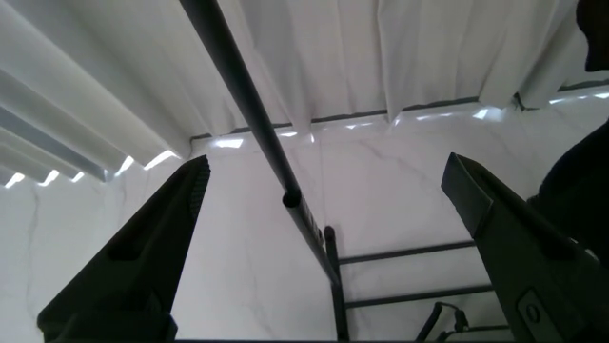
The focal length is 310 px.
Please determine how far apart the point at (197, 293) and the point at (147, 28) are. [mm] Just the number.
904

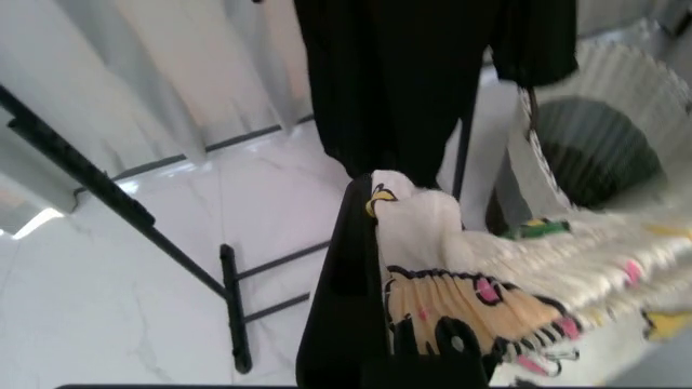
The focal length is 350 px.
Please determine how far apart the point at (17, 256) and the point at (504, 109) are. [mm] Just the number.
1886

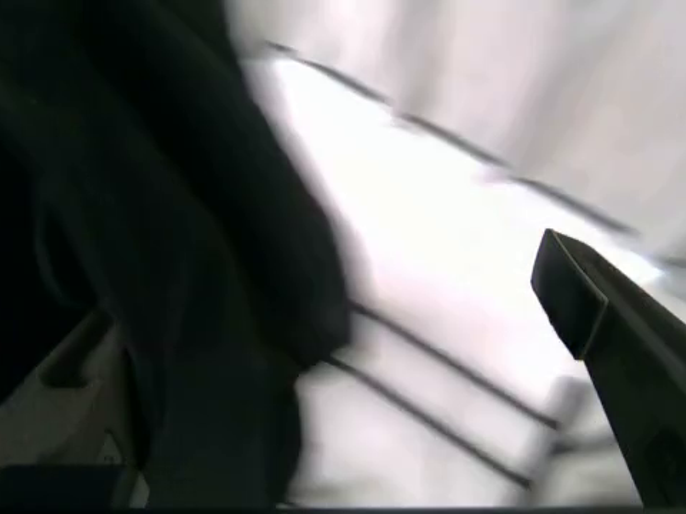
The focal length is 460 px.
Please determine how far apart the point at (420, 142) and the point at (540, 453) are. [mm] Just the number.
876

